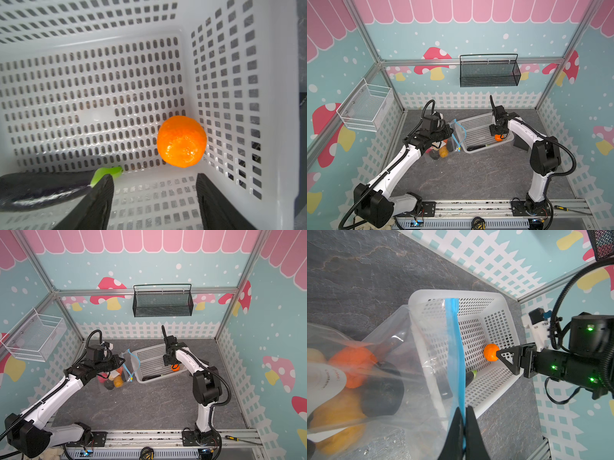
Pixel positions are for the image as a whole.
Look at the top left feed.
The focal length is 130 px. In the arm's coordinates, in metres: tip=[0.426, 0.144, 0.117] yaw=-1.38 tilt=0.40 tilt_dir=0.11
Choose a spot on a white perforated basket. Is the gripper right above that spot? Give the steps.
White perforated basket: at (277, 80)
Going straight down, the gripper lands at: (151, 141)
Error right in the image ≈ 0.090 m
Error up in the image ≈ 0.070 m
Image right, in the arm's axes = (cos(yaw), sin(yaw)) = (cos(-1.38), sin(-1.38)) = (0.190, -0.982)
Image up, in the arm's axes = (-sin(yaw), cos(yaw)) = (0.982, 0.190)
Move = error right * image right + error up * image up = 0.090 * (0.190, -0.982) + 0.070 * (0.982, 0.190) = (0.086, -0.075) m
New position = tip + move = (0.426, 0.144) + (0.086, -0.075) = (0.512, 0.069) m
Distance to move = sqrt(0.086^2 + (-0.075)^2) = 0.114 m
Lined up (within 0.02 m)? 0.114 >= 0.02, so no
